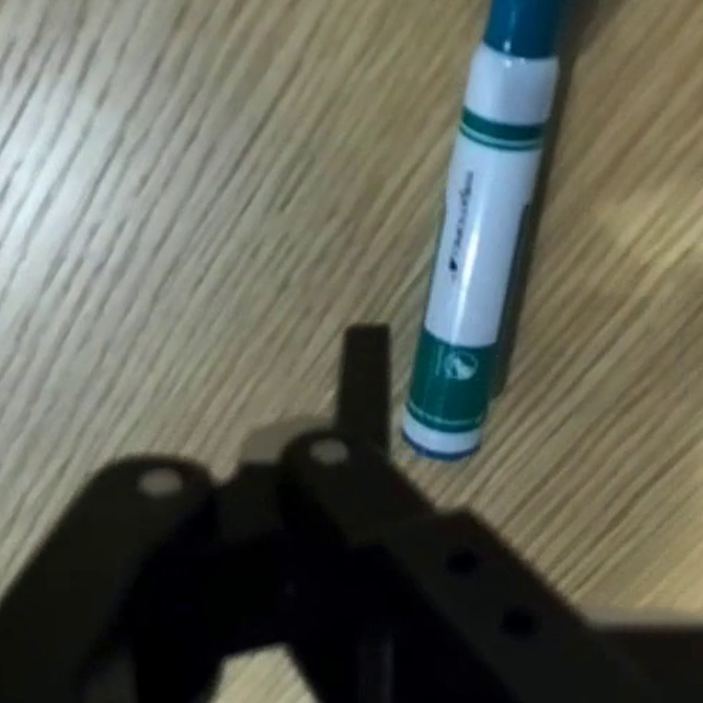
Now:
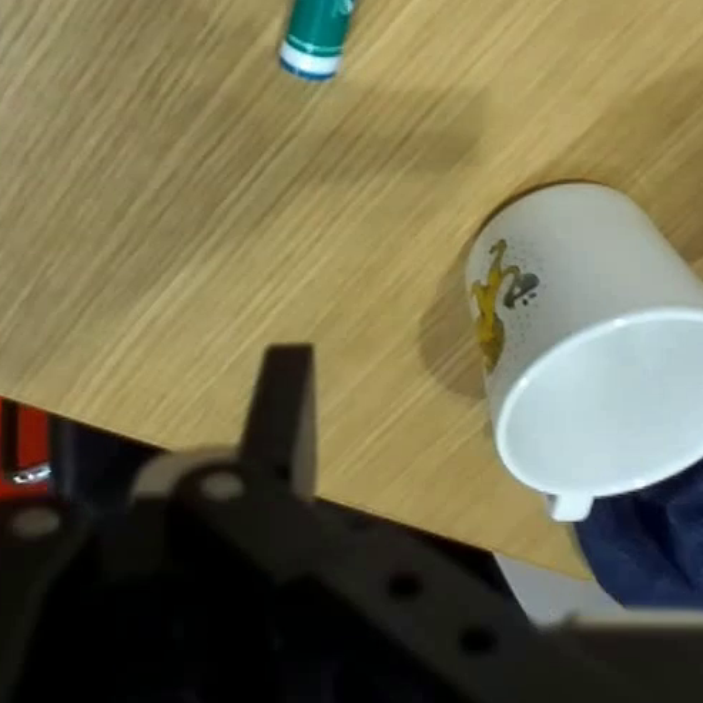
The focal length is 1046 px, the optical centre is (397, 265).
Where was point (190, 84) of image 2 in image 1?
hidden
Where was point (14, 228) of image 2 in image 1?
hidden
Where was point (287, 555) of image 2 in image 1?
on the gripper
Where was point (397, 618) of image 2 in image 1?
on the gripper
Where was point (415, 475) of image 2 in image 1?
out of view
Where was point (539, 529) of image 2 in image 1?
out of view
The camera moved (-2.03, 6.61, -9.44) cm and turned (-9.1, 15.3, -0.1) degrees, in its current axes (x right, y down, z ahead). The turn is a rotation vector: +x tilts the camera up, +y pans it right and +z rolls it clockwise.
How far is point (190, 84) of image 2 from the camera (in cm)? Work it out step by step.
Match in image 1: hidden, so can't triangulate
Depth: about 34.6 cm
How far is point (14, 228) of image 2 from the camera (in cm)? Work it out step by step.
Match in image 1: hidden, so can't triangulate
Depth: about 36.9 cm
